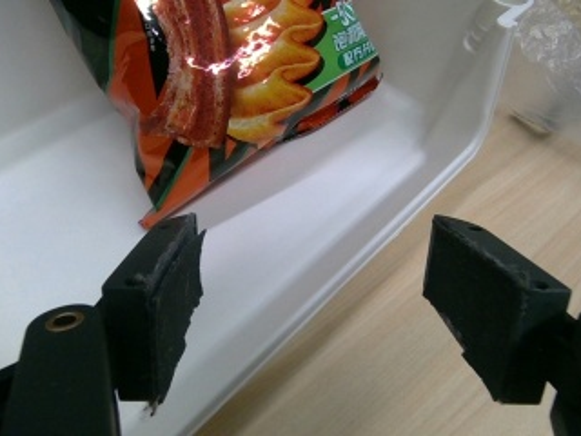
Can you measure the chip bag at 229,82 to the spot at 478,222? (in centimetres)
14.9 cm
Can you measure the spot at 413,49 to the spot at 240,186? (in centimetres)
12.8 cm
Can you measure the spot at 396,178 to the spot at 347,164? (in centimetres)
2.9 cm
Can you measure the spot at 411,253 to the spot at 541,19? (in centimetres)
14.7 cm
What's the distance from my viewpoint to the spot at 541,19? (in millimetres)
216 mm
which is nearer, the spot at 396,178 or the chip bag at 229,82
The chip bag at 229,82
